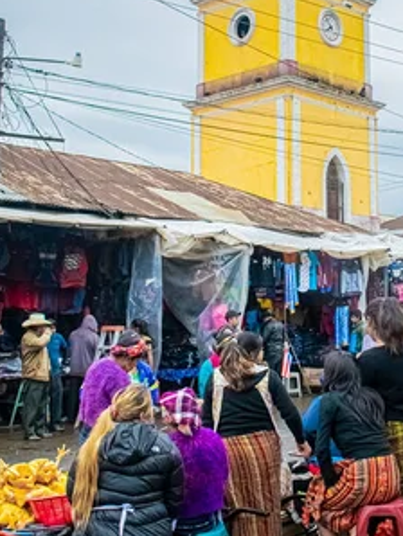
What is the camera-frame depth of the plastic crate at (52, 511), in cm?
479.7
